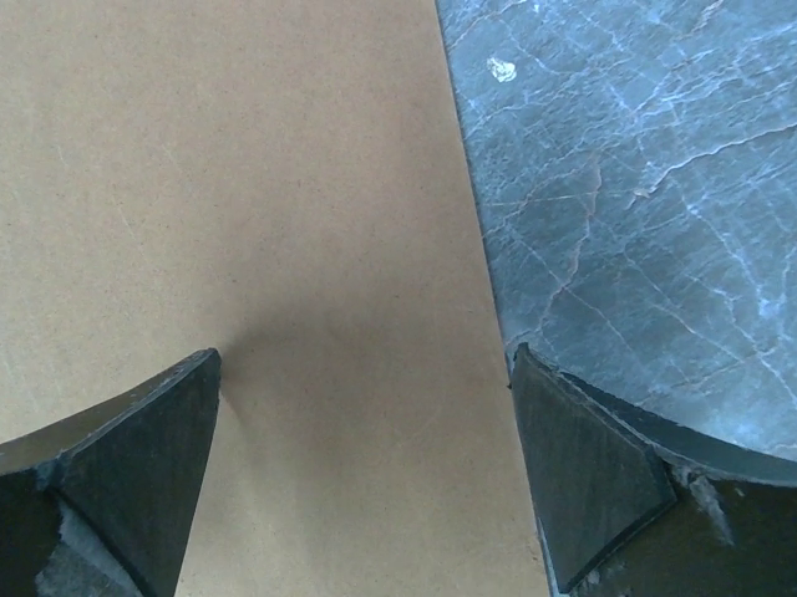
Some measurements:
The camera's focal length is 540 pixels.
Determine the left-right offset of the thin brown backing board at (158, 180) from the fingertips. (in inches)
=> left: 3.3 in
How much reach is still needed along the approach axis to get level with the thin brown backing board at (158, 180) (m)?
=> roughly 0.092 m
